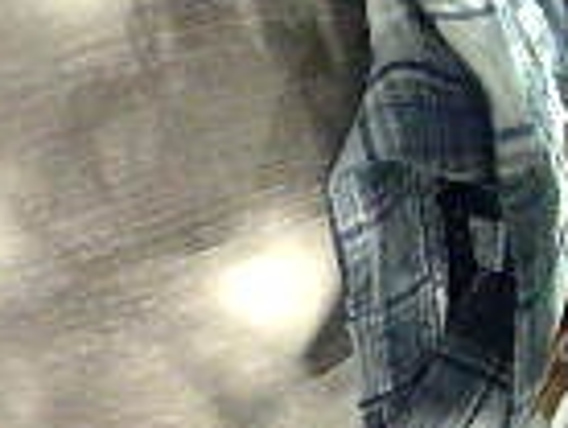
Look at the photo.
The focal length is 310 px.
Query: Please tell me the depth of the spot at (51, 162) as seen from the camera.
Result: 5.9 cm.
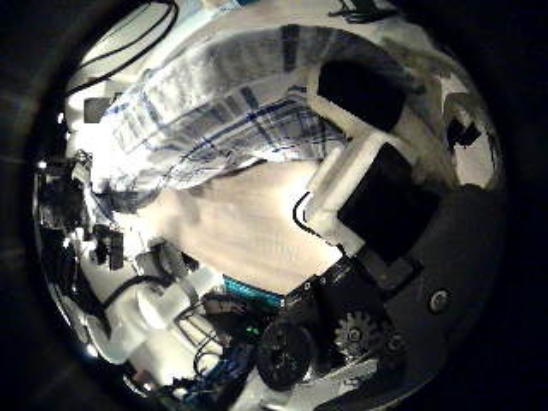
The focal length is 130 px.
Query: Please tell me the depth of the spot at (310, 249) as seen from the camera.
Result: 21.8 cm.
